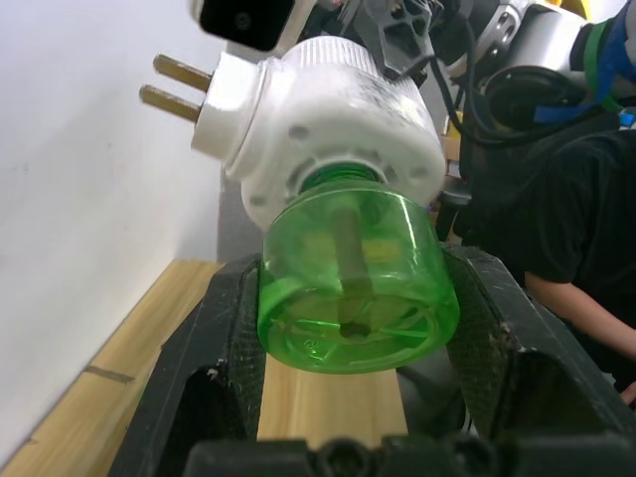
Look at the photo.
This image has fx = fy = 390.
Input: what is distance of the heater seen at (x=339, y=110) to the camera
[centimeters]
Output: 9.7 cm
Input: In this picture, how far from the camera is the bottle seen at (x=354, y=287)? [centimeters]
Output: 7.4 cm
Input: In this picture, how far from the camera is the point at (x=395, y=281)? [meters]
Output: 0.074 m
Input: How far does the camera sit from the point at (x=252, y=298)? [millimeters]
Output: 82 mm
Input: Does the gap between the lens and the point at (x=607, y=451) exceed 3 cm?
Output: yes
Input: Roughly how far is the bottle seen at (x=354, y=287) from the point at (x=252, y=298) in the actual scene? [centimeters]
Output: 2.2 cm
